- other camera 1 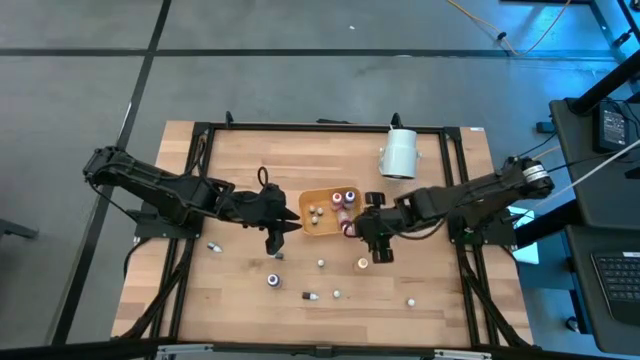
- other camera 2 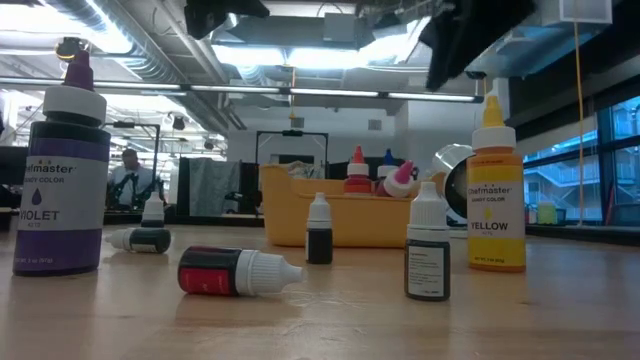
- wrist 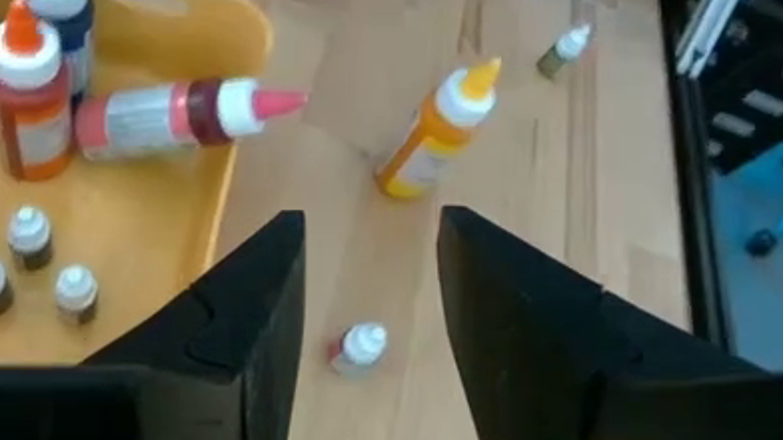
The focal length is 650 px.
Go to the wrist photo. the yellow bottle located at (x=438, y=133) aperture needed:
32 millimeters.
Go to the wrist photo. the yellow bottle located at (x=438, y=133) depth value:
345 millimeters.
